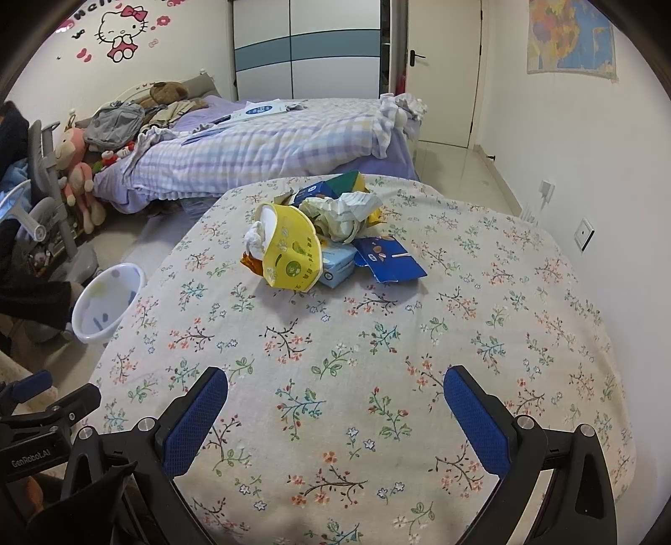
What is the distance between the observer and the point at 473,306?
296 millimetres

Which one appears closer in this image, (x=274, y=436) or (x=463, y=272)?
(x=274, y=436)

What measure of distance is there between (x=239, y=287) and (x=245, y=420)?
0.172 meters

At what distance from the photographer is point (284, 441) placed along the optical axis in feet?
0.622

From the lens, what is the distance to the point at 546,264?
13.05 inches

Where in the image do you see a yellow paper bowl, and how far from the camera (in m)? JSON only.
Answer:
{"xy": [291, 251], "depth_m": 0.257}

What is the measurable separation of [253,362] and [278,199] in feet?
0.700

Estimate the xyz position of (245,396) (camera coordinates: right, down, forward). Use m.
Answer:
(-0.086, 0.094, 0.218)

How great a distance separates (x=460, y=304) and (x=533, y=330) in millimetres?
111

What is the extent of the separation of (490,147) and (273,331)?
8.124ft

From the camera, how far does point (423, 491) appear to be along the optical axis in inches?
6.16

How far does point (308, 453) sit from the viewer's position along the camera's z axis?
183 millimetres

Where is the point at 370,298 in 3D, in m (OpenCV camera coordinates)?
(0.039, 0.003, 0.301)

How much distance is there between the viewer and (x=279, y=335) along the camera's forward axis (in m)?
0.266

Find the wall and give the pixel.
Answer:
(586, 168)

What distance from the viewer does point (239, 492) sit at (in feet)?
0.500

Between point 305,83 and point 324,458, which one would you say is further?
point 305,83

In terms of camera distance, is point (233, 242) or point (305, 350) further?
point (233, 242)

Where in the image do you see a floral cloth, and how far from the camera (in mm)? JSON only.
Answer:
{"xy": [377, 356], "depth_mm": 247}

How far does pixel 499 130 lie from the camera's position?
1480mm

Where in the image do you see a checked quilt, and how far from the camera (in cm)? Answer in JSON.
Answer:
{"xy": [273, 146], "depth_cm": 57.4}
